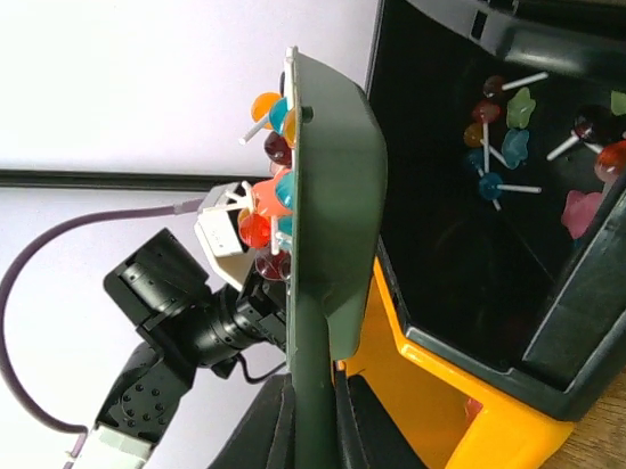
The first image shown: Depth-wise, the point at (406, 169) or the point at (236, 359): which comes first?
The point at (406, 169).
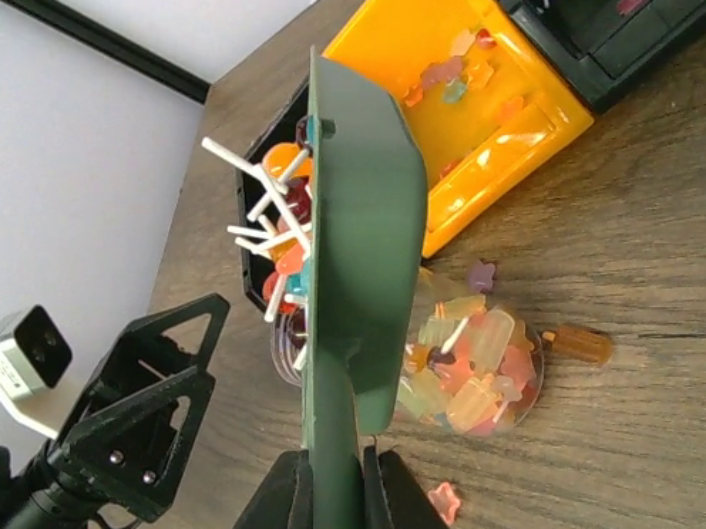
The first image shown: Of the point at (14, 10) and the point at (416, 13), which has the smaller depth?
The point at (416, 13).
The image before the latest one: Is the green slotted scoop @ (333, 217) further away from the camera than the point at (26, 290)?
No.
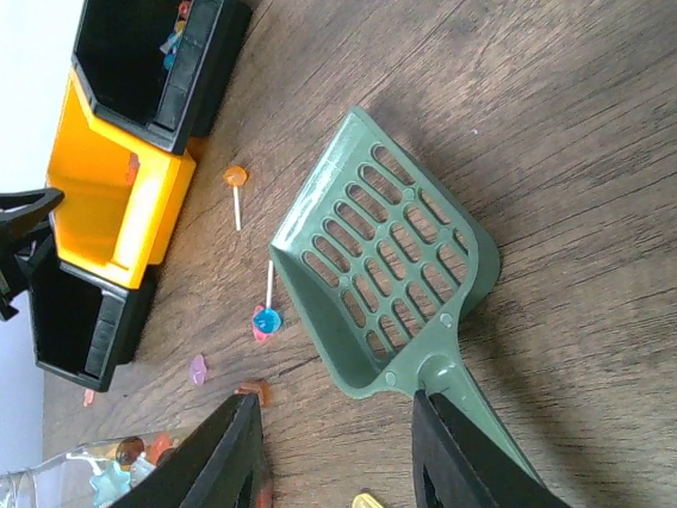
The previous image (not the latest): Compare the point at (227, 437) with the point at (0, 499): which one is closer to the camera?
The point at (0, 499).
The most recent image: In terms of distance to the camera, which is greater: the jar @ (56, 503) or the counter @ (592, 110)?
The jar.
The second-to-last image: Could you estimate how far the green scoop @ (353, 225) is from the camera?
About 10.7 cm.
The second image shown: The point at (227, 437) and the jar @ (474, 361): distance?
About 32.5 cm.
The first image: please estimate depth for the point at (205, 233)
About 32.7 cm.
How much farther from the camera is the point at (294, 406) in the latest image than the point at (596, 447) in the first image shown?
6.9 cm.
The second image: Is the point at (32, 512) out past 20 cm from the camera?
Yes.
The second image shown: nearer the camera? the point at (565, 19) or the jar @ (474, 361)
The jar @ (474, 361).
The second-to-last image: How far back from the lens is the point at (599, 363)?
About 26.7 cm.
